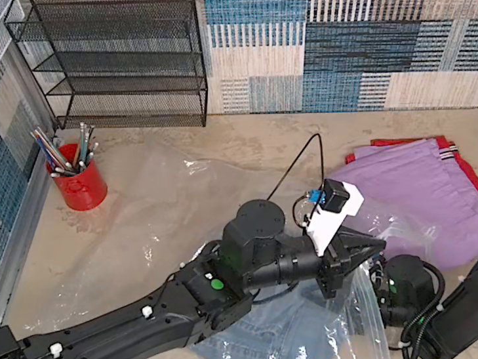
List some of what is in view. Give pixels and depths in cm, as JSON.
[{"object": "red folded trousers", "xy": [444, 146], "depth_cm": 111.2}, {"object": "black wire mesh shelf", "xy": [111, 52], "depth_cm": 111.8}, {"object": "red pen cup", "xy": [82, 188], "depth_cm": 101.5}]
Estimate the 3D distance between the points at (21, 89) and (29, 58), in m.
0.074
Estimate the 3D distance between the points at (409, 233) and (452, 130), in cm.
49.0
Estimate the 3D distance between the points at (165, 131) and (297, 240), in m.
0.670
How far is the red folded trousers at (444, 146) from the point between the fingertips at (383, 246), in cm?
51.7
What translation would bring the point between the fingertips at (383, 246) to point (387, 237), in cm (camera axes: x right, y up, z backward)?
0.4, 1.3, 0.1
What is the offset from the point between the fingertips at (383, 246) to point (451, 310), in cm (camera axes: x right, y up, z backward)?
8.8, -8.4, 1.2
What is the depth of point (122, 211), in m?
1.019
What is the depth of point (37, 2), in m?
0.969
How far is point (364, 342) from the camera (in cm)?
69.4
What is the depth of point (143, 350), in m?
0.505
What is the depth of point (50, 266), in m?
0.983
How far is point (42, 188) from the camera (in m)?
1.130
